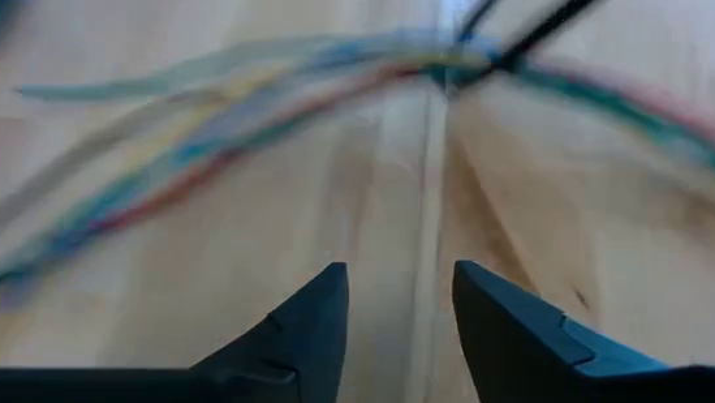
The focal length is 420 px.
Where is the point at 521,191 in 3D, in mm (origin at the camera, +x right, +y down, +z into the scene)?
(55, -4, 138)

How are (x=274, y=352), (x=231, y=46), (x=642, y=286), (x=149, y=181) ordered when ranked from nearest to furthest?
(x=274, y=352) < (x=642, y=286) < (x=149, y=181) < (x=231, y=46)

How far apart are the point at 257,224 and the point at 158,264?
0.034 metres

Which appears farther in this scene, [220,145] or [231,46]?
[231,46]

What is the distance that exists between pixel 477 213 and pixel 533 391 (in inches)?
3.06

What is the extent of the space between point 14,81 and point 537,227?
0.723 feet

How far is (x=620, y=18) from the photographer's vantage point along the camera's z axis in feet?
0.550

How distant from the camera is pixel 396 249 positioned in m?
0.133

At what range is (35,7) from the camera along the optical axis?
0.209m

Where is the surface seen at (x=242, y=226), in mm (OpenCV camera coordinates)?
(-38, 8, 142)

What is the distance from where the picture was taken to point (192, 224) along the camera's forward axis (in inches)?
5.70

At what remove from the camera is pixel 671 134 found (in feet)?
0.460

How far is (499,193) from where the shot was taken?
0.455 ft

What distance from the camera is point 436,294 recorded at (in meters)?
0.125

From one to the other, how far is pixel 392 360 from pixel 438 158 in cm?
7.0

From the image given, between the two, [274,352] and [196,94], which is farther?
[196,94]

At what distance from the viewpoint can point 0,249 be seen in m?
0.148

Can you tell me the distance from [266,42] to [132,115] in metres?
0.062

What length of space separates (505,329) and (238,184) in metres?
0.107

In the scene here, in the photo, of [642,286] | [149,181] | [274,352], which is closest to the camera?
[274,352]

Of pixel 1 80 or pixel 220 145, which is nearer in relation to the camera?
pixel 220 145

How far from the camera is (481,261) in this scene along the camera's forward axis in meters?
0.129

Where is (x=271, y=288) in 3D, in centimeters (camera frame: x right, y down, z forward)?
(-2.6, 2.7, 13.1)
